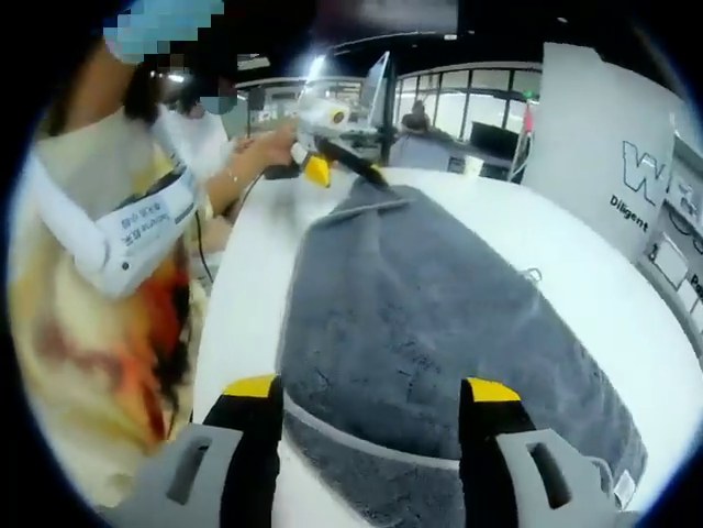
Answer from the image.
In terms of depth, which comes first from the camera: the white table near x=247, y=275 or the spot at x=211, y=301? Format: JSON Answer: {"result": "spot at x=211, y=301"}
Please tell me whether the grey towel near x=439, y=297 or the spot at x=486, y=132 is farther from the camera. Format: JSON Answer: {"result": "spot at x=486, y=132"}
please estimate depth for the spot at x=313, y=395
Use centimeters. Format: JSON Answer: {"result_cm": 14.3}
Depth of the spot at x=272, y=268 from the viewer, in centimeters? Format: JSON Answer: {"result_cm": 26.2}
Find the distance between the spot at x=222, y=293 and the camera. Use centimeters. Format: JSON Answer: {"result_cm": 22.5}
